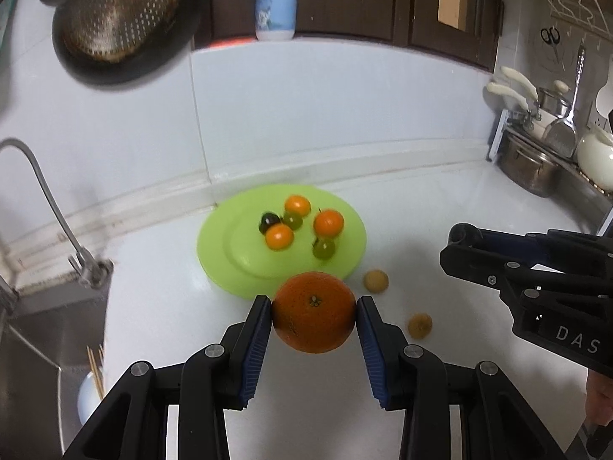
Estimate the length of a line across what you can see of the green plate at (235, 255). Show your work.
Real size ≈ 21.9 cm
Edges: (198, 259), (359, 217)
Apparent size = √((359 - 198)² + (259 - 217)²) = 166 px
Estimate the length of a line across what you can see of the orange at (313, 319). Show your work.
Real size ≈ 3.7 cm
Edges: (313, 271), (313, 353)
Apparent size = 353 - 271 = 82 px
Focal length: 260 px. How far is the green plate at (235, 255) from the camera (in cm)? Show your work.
Distance from the camera = focal length · real size / apparent size = 260 · 21.9 / 166 = 34.3 cm
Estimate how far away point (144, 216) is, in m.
0.35
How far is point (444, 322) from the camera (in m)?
0.25
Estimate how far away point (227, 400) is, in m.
0.06
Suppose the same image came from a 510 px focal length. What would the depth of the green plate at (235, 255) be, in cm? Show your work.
Distance from the camera = focal length · real size / apparent size = 510 · 21.9 / 166 = 67.3 cm
